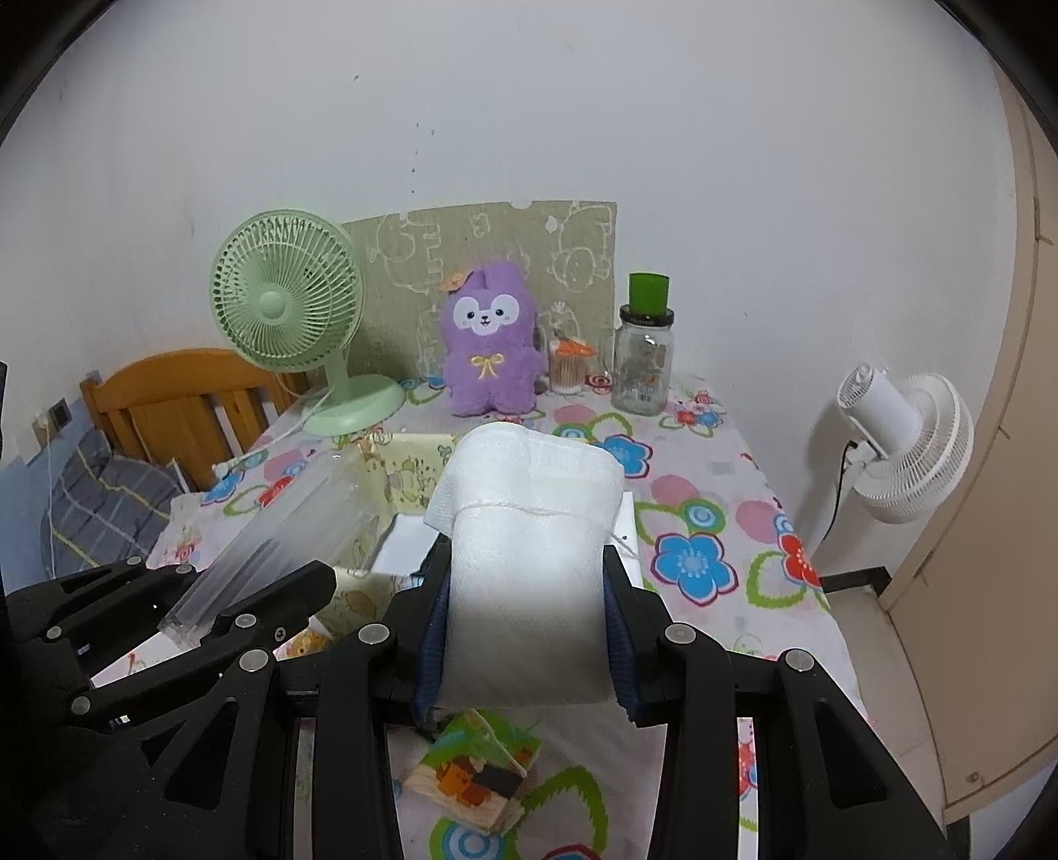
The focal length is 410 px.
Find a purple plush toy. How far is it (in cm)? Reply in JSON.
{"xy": [494, 365], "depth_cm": 52.6}
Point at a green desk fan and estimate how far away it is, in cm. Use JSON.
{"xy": [288, 285], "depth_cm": 37.8}
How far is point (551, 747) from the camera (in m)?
0.209
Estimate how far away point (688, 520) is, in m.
0.372
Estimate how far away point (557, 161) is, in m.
0.475
